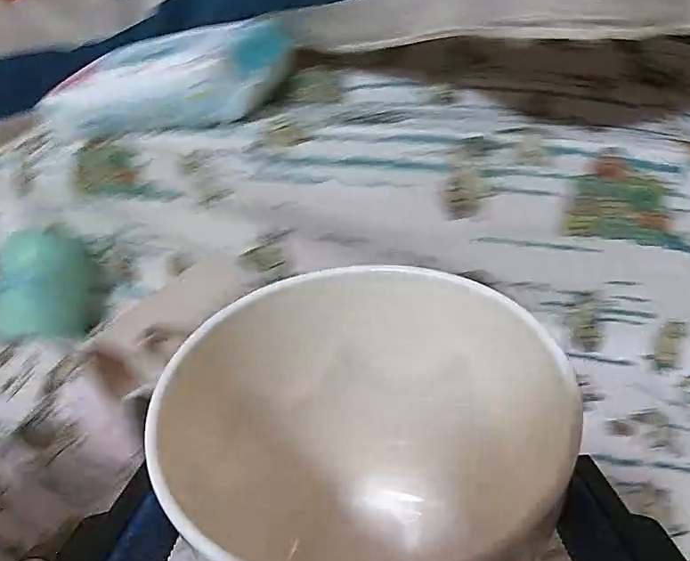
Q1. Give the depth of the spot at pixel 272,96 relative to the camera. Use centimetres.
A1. 43.9

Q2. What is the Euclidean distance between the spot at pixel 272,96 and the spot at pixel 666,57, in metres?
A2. 0.347

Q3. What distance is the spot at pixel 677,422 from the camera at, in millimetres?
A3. 304

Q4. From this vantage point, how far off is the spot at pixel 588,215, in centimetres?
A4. 32.9

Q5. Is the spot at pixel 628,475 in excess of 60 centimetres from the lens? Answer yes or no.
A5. no

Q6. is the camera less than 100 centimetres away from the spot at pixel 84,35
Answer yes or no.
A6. yes

